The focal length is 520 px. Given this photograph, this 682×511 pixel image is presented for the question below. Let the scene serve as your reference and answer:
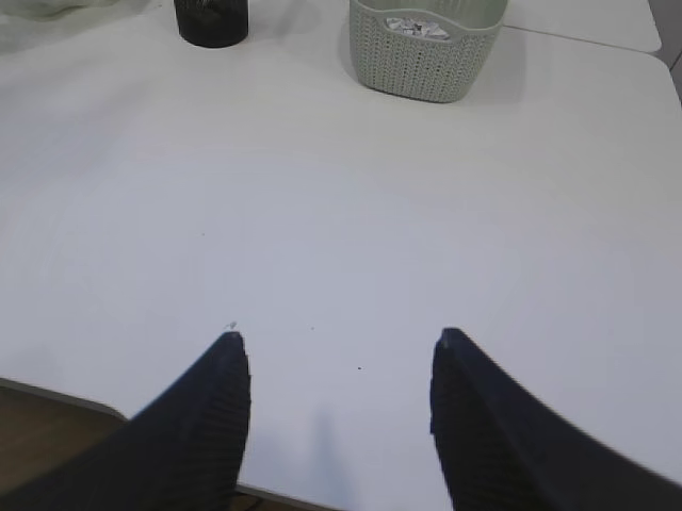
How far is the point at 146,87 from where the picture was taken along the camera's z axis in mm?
529

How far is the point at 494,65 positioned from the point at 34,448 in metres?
0.568

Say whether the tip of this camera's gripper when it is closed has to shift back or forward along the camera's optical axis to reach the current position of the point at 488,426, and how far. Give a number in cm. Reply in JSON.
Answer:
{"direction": "back", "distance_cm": 3.8}

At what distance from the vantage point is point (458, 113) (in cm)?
54.6

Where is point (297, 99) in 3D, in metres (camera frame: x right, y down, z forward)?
(-0.046, -0.139, 0.539)

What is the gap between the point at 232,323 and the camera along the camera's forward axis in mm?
371

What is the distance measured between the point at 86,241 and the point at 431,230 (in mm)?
273

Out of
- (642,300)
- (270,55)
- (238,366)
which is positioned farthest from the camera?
(270,55)

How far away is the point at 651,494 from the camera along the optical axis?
0.062 m

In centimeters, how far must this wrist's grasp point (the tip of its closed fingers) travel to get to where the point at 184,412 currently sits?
4.5

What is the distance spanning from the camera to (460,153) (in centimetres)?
50.6

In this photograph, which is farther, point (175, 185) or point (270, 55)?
point (270, 55)

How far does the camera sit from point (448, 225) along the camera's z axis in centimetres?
44.5

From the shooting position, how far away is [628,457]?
1.095 feet

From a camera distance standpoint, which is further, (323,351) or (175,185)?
(175,185)

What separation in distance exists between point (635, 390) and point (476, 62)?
1.051ft

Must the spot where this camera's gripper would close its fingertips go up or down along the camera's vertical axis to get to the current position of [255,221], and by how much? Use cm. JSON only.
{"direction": "up", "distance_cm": 3.6}

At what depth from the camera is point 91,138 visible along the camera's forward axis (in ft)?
1.560

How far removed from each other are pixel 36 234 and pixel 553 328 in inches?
15.62

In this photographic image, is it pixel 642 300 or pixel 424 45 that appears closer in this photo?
pixel 642 300

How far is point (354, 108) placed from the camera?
538 millimetres

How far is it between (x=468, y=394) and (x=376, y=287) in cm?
30.6

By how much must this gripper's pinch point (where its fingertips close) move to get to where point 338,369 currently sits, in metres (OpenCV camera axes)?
(-0.002, 0.066, 0.234)

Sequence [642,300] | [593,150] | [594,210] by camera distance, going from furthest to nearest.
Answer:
[593,150], [594,210], [642,300]

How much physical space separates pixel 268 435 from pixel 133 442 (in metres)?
0.269

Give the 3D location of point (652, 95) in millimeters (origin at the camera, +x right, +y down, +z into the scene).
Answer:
(348, -157, 593)

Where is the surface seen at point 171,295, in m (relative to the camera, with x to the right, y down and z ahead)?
(-0.125, 0.044, 0.381)
